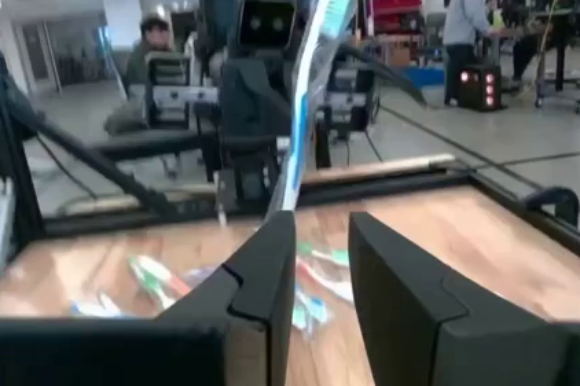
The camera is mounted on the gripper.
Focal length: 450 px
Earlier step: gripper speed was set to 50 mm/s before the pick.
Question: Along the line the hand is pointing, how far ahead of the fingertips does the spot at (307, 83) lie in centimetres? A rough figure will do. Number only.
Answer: 15

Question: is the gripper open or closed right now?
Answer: At least partly open

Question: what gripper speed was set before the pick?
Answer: 50 mm/s

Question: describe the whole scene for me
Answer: Two dark gripper fingers point over a wooden work surface with a dark raised edge, where several blurry, colorful wrapped items are scattered. A blue and white toothbrush-like item in clear wrapping stands out upright beyond the fingers. Behind it are robot hardware and an open workshop-like room with people in the background.

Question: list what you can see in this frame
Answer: Gripper fingers, a wooden work surface, colorful toothbrush-like items in clear wrapping, robot hardware, and people in the background.

